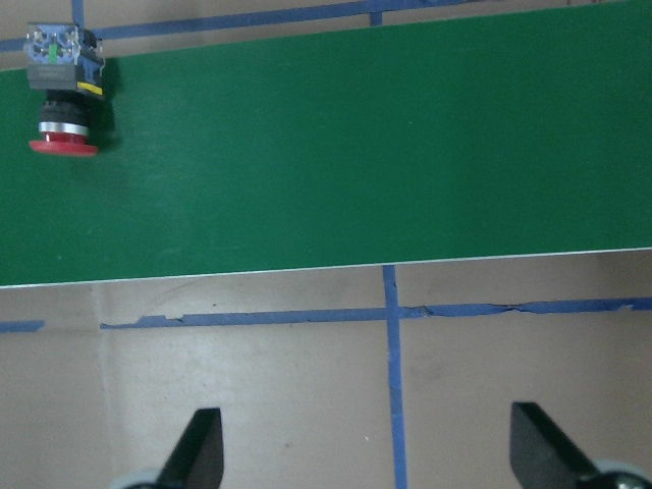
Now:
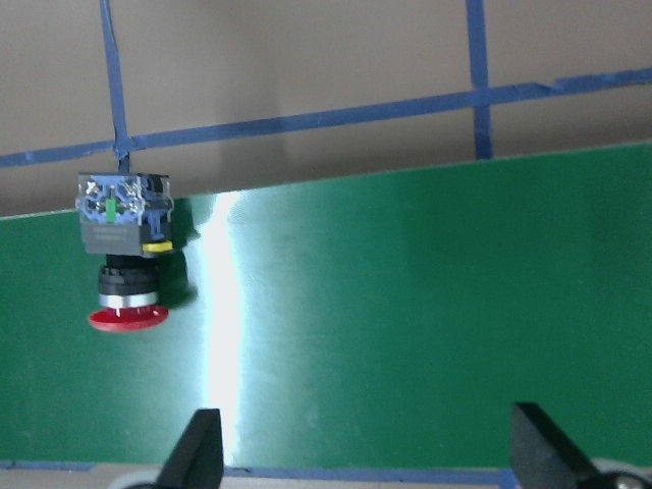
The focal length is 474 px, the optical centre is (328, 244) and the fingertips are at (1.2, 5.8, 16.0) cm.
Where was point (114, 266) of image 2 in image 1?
[53, 99]
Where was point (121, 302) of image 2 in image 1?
[56, 127]
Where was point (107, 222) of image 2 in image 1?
[49, 63]
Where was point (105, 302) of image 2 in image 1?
[43, 127]
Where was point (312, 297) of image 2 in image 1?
[213, 139]
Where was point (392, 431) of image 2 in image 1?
[276, 242]
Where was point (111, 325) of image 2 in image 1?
[46, 147]
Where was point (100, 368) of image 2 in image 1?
[36, 195]
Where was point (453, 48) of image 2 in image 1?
out of view
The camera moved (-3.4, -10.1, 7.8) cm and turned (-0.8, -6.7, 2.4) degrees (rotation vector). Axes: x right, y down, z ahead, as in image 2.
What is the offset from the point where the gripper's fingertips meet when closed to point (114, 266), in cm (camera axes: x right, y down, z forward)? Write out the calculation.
Same point in image 1: (53, 99)
Lens distortion: small
Without the rotation = (53, 99) rotated by (0.8, 6.7, -2.4) degrees = (116, 110)
Shift in y = 110 - 266 = -156 px
Pixels from centre = 110 - 244 = -134 px
Depth = (focal length * move down - pixels from centre * move ahead) / shift = (474 * (-10.1) - (-134) * 7.8) / (-156) = (-4787.4 - (-1045.2)) / (-156) = -3742.2 / (-156) = 24.0 cm
Right of the camera = (x - centre x) * depth / focal length = (114 - 328) * 24.0 / 474 = -10.8 cm
Down from the camera = (y - centre y) * depth / focal length = (266 - 244) * 24.0 / 474 = 1.1 cm
Offset = (right, down, depth) - fingertips = (-10.8, 1.1, 24.0) - (1.2, 5.8, 16.0) = (-12.0, -4.7, 8.0) cm
Is that point where the fingertips would close? no
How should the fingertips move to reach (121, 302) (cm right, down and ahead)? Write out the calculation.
Same point in image 1: (56, 127)
Lens distortion: small
Without the rotation = (56, 127) rotated by (0.8, 6.7, -2.4) degrees = (120, 137)
Shift in y = 137 - 302 = -165 px
Pixels from centre = 137 - 244 = -107 px
Depth = (focal length * move down - pixels from centre * move ahead) / shift = (474 * (-10.1) - (-107) * 7.8) / (-165) = (-4787.4 - (-834.6)) / (-165) = -3952.8 / (-165) = 24.0 cm
Right of the camera = (x - centre x) * depth / focal length = (121 - 328) * 24.0 / 474 = -10.5 cm
Down from the camera = (y - centre y) * depth / focal length = (302 - 244) * 24.0 / 474 = 2.9 cm
Offset = (right, down, depth) - fingertips = (-10.5, 2.9, 24.0) - (1.2, 5.8, 16.0) = (-11.7, -2.9, 8.0) cm
Is that point where the fingertips would close? no
